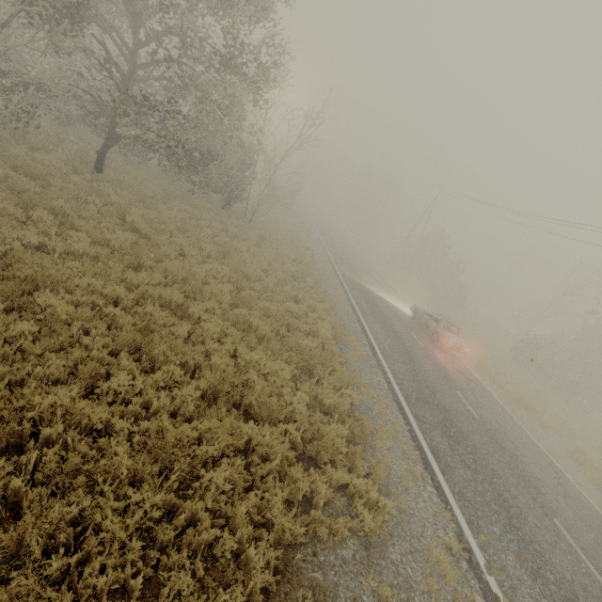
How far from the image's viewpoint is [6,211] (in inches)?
308

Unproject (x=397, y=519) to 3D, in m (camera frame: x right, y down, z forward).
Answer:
(1.86, 4.23, 5.82)

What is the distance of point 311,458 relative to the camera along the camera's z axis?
6.14 meters

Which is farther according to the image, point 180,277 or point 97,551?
point 180,277

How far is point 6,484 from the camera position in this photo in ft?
11.6

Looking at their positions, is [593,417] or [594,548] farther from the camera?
[593,417]

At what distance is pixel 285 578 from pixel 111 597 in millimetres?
2169

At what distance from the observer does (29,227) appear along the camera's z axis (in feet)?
26.0

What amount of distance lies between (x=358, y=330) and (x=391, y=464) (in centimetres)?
718

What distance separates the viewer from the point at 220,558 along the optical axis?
161 inches

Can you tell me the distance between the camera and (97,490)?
378cm

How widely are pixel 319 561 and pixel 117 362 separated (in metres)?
4.90

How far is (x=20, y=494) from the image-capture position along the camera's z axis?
356cm

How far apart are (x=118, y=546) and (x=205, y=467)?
172cm

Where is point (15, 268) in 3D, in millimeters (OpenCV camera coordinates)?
(-5943, -676, 6266)

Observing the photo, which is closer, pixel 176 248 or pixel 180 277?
pixel 180 277

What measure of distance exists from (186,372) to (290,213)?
107 ft

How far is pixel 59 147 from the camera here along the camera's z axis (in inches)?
547

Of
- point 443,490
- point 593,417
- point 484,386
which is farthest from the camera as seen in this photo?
point 593,417

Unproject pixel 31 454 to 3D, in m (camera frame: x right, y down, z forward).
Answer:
(-3.44, 1.96, 3.84)

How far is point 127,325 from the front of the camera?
6.48 metres

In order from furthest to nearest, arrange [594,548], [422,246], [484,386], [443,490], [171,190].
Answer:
[422,246]
[171,190]
[484,386]
[594,548]
[443,490]
